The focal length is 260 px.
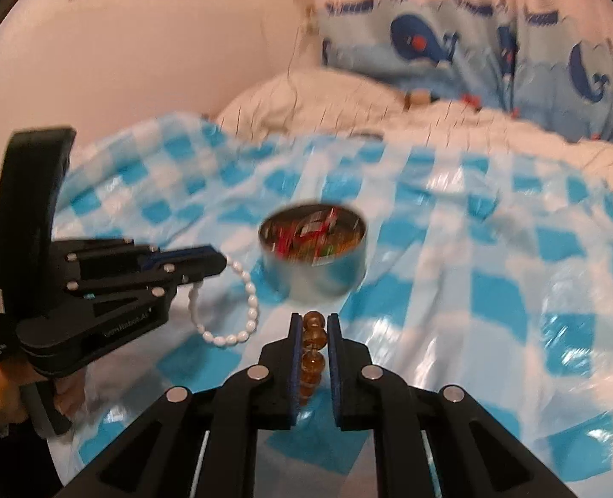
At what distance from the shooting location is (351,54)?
0.826 metres

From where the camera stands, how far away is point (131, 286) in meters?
0.112

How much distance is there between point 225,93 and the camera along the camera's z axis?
90.5 centimetres

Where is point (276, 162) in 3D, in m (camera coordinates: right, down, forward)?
(-0.055, -0.158, 0.460)

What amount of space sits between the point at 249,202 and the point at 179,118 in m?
0.274

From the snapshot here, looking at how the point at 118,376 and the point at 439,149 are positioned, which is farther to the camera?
the point at 439,149

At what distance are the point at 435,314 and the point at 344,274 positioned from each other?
3.16 inches

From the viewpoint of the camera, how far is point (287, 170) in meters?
0.437

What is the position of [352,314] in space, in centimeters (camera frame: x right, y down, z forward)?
(3.5, 5.0, 19.3)

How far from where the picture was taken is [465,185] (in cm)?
32.4

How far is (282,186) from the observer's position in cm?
41.6

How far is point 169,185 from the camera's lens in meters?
0.441

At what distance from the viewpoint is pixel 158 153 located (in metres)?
0.430

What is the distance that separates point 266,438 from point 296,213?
208mm

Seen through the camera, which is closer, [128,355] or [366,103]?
[128,355]

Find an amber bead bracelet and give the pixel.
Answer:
[312,356]

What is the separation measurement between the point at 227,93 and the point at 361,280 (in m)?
1.034

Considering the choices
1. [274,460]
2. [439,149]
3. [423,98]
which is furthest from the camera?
[423,98]

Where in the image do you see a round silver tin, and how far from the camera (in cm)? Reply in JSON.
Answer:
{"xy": [316, 271], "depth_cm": 20.1}
